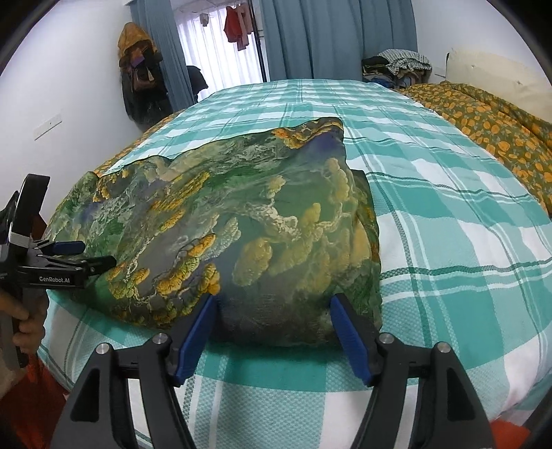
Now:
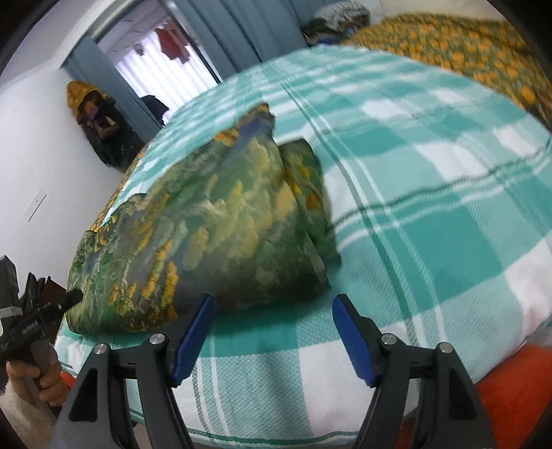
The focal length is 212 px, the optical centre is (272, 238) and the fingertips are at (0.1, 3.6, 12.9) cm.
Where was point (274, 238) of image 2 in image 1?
[346, 283]
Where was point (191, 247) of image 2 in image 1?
[246, 258]
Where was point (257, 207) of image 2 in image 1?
[336, 242]
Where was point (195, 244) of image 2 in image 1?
[252, 256]
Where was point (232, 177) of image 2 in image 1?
[305, 192]
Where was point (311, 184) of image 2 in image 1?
[374, 229]
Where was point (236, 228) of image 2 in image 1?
[309, 259]
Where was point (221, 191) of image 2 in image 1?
[288, 201]
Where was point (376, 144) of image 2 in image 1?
[426, 206]
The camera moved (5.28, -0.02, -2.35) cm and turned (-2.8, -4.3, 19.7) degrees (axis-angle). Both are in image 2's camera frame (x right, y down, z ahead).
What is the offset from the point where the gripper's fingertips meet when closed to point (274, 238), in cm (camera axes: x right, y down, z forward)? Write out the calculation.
Same point in image 1: (346, 283)
Lens distortion: small
Without the rotation = (346, 283) rotated by (2.8, 4.3, -19.7) degrees = (373, 243)
Parallax in x = 373 - 274 = 99 px
Pixels from centre = 373 - 272 = 101 px
Depth = (focal length * move right - pixels from centre * move ahead) / parallax = (212 * 5.28 - 101 * (-2.35)) / 99 = (1119.36 - (-237.35)) / 99 = 1356.71 / 99 = 13.7 cm
Right of the camera = (x - centre x) * depth / focal length = (274 - 272) * 13.7 / 212 = 0.1 cm
Down from the camera = (y - centre y) * depth / focal length = (238 - 238) * 13.7 / 212 = 0.0 cm
Offset = (right, down, depth) - fingertips = (0.1, 0.0, 13.7) - (0.1, 3.6, 12.9) = (0.0, -3.6, 0.8) cm
Between the fingers? no
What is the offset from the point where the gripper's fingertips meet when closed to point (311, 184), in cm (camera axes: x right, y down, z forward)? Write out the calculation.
Same point in image 1: (374, 229)
Lens distortion: too large to triangulate
Estimated depth ≈ 18.8 cm
Right of the camera ≈ 3.6 cm
Down from the camera ≈ -5.0 cm
Offset = (right, down, depth) - fingertips = (3.6, -5.0, 18.8) - (0.1, 3.6, 12.9) = (3.5, -8.6, 5.9) cm
Between the fingers? no
